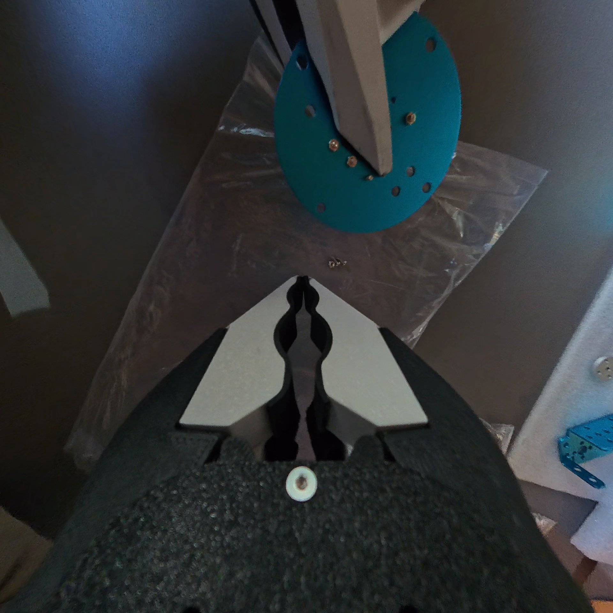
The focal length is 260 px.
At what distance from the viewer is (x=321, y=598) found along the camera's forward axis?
3.7cm

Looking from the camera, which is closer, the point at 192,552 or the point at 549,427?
the point at 192,552

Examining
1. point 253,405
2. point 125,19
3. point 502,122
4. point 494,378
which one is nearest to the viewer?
point 253,405

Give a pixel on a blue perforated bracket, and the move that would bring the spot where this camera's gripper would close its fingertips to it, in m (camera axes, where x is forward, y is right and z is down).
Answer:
(587,444), offset (0.057, 0.229, 0.127)

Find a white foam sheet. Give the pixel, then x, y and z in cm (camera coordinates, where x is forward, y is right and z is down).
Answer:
(563, 398), at (20.2, 20.2, 7.2)

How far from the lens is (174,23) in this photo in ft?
0.440

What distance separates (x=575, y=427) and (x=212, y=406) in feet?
0.936

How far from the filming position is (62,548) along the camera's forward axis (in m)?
0.045

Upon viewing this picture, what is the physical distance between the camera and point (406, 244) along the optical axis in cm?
16.8

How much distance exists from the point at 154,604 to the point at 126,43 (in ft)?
0.709

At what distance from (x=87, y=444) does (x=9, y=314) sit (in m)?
0.095

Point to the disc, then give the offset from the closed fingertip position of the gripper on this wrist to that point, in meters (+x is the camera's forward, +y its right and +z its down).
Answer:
(358,205), offset (-0.034, 0.025, -0.031)

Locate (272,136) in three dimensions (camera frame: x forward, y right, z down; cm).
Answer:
(14.9, -2.0, -9.9)

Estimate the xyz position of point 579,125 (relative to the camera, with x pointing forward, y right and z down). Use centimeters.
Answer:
(16.6, 17.6, -11.7)

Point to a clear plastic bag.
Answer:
(232,232)

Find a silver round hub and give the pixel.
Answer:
(605,367)

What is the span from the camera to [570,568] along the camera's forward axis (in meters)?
0.247

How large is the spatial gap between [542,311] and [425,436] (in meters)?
0.196

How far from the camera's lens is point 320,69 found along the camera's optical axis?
0.091m

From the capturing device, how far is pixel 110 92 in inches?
5.39

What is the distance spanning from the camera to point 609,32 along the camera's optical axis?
0.515ft

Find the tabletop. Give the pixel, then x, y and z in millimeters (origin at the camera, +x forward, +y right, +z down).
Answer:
(99, 132), at (140, -112, -94)

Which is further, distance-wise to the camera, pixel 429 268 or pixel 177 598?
pixel 429 268
